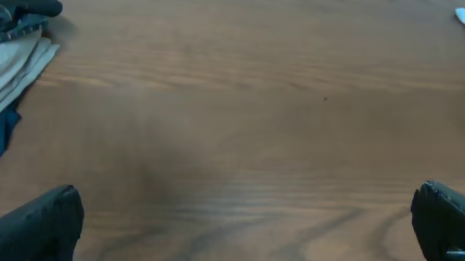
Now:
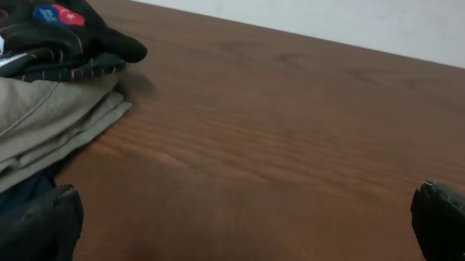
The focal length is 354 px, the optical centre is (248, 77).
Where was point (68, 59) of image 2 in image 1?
[2, 25]
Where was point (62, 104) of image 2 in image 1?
[7, 59]
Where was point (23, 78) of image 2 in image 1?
out of view
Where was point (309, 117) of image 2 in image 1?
[203, 33]
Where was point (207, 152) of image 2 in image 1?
[126, 72]
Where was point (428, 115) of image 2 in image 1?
[296, 18]
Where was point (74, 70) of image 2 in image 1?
[9, 33]
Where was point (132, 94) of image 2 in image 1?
[58, 36]
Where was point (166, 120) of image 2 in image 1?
[90, 53]
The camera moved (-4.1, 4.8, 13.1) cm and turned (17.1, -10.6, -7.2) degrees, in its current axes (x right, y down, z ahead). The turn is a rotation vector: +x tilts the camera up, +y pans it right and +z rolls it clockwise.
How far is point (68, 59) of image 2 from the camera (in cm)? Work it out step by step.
In image 1: (2, 25)
Lens distortion: small
With the camera's turn undone = (2, 25) rotated by (-17.1, 10.6, 7.2) degrees = (92, 108)
Shift in y = 108 - 59 = 49 px
Pixels from centre = 108 - 77 = 31 px
Depth = (focal length × move down - pixels from centre × move ahead) / shift = (354 × 4.8 - 31 × 13.1) / 49 = (1699.2 - 406.1) / 49 = 1293.1 / 49 = 26.4 cm
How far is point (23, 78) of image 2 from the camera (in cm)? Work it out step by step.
In image 1: out of view, so can't triangulate
Estimated depth ≈ 25.0 cm
